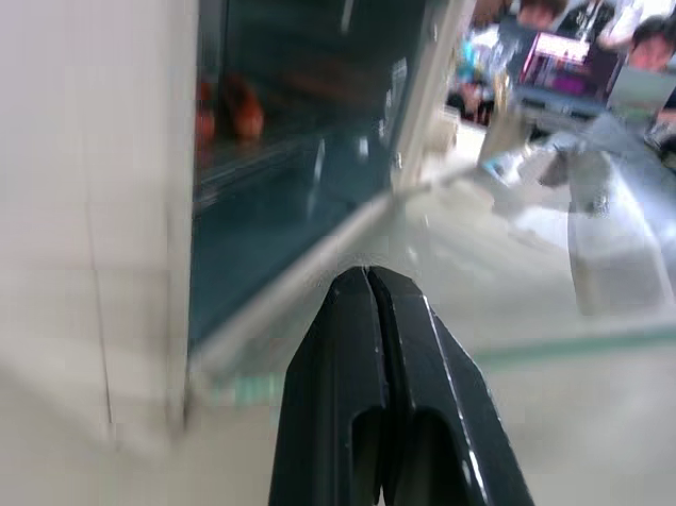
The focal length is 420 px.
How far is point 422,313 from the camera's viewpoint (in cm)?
7.4

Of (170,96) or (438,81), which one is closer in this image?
(170,96)

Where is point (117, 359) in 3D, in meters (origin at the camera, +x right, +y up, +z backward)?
(-0.068, -0.033, -0.129)

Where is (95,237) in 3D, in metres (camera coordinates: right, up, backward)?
(-0.062, 0.004, -0.106)

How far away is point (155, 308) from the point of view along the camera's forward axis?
119 mm

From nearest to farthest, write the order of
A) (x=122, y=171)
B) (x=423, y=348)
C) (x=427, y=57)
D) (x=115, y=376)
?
(x=423, y=348) < (x=122, y=171) < (x=115, y=376) < (x=427, y=57)

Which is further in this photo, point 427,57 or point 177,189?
point 427,57

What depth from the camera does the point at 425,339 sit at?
6.8cm

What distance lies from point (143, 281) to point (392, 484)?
8.3cm

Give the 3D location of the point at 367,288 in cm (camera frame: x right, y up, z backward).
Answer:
(0.6, -0.7, -8.0)

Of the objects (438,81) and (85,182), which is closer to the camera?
(85,182)

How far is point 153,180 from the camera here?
0.098m

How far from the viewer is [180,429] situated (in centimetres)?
16.4

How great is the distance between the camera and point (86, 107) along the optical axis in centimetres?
8.9

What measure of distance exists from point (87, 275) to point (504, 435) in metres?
0.107

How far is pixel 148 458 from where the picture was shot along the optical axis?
0.158 metres

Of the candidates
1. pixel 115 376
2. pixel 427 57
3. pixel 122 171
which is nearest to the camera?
pixel 122 171

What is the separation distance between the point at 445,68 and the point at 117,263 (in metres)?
0.299

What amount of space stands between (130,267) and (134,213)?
0.017 m

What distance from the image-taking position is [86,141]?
9.2 cm

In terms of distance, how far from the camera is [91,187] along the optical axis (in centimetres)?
9.8

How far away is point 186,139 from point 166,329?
2.30 inches

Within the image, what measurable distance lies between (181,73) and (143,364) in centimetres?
8.8
